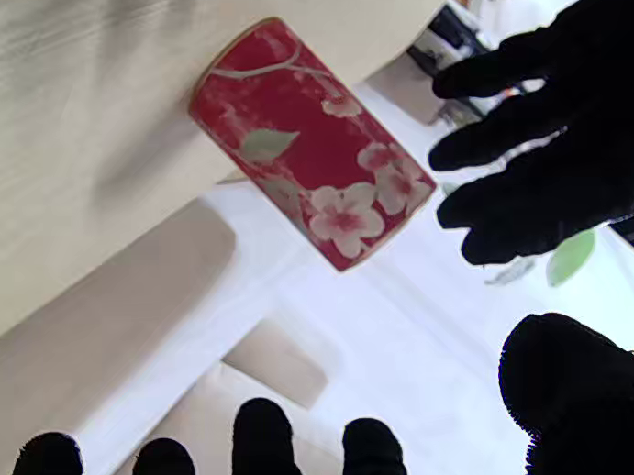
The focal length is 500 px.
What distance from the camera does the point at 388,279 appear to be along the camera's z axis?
31.26 inches

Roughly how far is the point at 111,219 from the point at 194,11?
21.6 cm

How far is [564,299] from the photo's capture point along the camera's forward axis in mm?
949

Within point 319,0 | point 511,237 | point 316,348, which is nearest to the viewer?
point 511,237

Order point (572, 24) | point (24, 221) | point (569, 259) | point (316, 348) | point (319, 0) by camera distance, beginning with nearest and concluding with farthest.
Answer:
point (572, 24), point (24, 221), point (319, 0), point (316, 348), point (569, 259)

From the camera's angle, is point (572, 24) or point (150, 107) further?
point (150, 107)

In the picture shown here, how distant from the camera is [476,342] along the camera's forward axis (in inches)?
31.21

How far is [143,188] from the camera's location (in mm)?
436

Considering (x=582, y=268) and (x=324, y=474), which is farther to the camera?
(x=582, y=268)

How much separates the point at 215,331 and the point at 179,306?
0.052 meters

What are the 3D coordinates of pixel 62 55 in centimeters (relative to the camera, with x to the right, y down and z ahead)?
(-11.4, -8.1, 22.4)

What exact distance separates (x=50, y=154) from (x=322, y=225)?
163 millimetres

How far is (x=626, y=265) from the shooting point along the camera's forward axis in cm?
105.3

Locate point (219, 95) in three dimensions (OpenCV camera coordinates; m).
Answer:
(-0.067, -0.096, 0.346)

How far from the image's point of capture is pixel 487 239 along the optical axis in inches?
8.03

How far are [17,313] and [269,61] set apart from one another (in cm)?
31.1

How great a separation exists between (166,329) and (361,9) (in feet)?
1.330

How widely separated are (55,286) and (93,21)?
0.310 m

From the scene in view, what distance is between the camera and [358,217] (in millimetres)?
315

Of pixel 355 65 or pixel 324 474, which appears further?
pixel 355 65

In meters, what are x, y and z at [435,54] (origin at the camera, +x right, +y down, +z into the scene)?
(0.249, -0.385, 1.108)

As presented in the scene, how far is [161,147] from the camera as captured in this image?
39.6cm

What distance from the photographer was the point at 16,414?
17.93 inches
